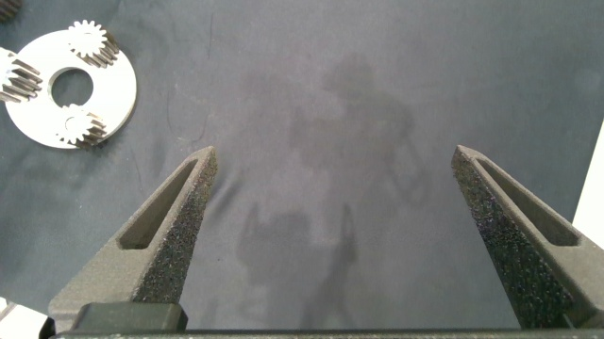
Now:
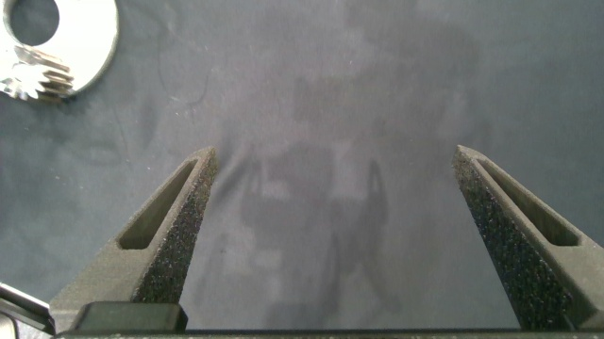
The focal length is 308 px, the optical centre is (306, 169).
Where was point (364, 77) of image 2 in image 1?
[324, 115]
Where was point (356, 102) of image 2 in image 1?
[319, 133]
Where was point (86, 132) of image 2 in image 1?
[107, 168]
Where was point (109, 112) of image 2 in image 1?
[126, 152]
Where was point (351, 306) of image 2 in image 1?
[330, 299]
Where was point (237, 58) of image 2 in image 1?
[228, 107]
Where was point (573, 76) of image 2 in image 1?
[472, 107]
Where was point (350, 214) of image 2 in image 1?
[322, 219]
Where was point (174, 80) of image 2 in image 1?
[179, 125]
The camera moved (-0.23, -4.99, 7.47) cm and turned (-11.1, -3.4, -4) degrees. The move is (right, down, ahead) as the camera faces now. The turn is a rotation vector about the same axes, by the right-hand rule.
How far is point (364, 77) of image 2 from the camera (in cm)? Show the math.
In image 1: (324, 115)
Lens distortion: small
With the camera's turn undone = (324, 115) rotated by (11.1, 3.4, 4) degrees = (350, 52)
Disparity in y = 52 - 77 = -25 px
Pixels from centre = 52 - 169 = -117 px
Depth = (focal length · move down - pixels from centre · move ahead) / disparity = (308 · (-4.99) - (-117) · 7.47) / (-25) = (-1536.92 - (-873.99)) / (-25) = -662.93 / (-25) = 26.5 cm
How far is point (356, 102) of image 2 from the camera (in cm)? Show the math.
In image 1: (319, 133)
Lens distortion: small
With the camera's turn undone = (319, 133) rotated by (11.1, 3.4, 4) degrees = (343, 72)
Disparity in y = 72 - 102 = -30 px
Pixels from centre = 72 - 169 = -97 px
Depth = (focal length · move down - pixels from centre · move ahead) / disparity = (308 · (-4.99) - (-97) · 7.47) / (-30) = (-1536.92 - (-724.59)) / (-30) = -812.33 / (-30) = 27.1 cm
